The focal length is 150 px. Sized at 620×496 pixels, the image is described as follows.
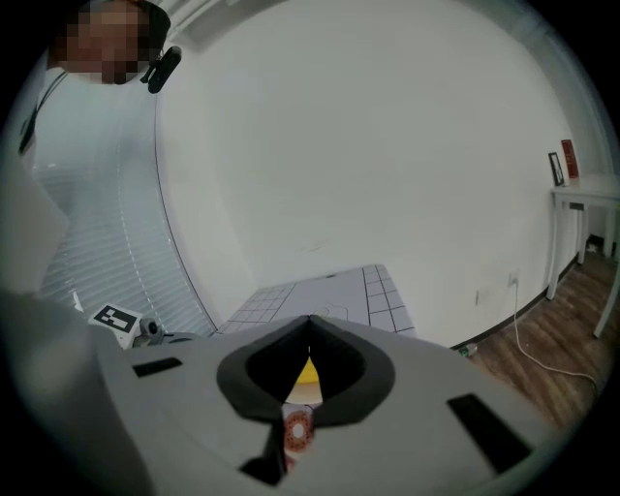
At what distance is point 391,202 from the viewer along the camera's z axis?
1.533 ft

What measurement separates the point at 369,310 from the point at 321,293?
0.635 ft

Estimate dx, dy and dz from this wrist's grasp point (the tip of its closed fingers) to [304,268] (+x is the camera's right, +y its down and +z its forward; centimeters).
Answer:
(-1.7, 4.5, 51.2)

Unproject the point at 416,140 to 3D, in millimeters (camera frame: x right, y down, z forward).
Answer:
(375, -372, 384)

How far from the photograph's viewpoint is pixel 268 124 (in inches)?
19.52

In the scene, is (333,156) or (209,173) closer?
(333,156)

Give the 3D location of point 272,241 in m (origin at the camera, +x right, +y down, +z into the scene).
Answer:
(-0.164, -0.018, 0.627)

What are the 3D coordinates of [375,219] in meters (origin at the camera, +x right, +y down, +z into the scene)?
(0.234, -0.095, 0.497)

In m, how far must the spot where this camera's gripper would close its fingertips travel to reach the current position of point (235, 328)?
0.46

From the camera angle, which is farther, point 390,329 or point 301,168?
point 301,168

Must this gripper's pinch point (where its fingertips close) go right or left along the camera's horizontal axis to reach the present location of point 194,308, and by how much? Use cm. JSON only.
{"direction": "left", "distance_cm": 40.5}

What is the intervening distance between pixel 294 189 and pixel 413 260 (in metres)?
0.53

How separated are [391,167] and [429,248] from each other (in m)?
0.33

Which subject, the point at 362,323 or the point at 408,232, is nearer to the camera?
the point at 362,323

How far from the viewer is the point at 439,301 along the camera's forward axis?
1.588ft

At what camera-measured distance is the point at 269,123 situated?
0.49 metres

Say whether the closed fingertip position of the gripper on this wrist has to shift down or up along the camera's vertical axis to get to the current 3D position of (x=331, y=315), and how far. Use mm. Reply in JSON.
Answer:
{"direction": "down", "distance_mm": 126}

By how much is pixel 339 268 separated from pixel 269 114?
0.71 metres

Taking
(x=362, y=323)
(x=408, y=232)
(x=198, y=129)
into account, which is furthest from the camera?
(x=198, y=129)

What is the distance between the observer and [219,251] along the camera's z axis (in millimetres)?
567

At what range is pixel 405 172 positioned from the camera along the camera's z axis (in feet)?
1.40

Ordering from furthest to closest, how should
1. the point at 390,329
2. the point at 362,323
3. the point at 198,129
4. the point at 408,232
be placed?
1. the point at 198,129
2. the point at 408,232
3. the point at 362,323
4. the point at 390,329

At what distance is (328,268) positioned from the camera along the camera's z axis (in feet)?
1.93

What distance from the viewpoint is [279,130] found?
0.49 meters

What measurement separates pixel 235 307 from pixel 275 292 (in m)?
0.18

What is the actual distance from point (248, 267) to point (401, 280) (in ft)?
2.28

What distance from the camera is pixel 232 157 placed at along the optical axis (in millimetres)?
574
